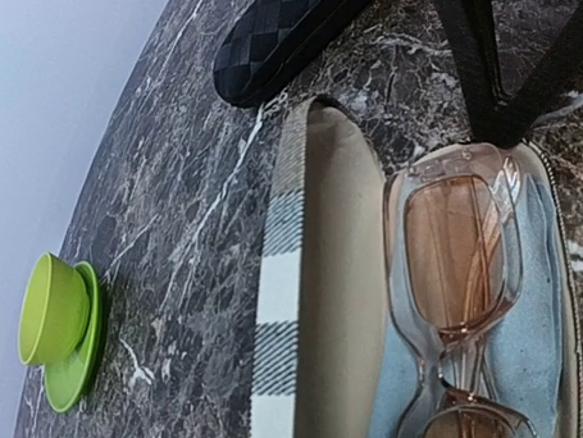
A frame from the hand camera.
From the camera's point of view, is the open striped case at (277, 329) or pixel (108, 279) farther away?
pixel (108, 279)
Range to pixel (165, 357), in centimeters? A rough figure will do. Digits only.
27
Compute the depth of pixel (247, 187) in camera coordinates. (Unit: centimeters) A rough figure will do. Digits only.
27
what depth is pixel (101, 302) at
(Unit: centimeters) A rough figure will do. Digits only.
35
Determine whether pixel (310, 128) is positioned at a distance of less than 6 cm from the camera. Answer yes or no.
no
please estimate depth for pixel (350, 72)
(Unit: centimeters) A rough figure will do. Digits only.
24
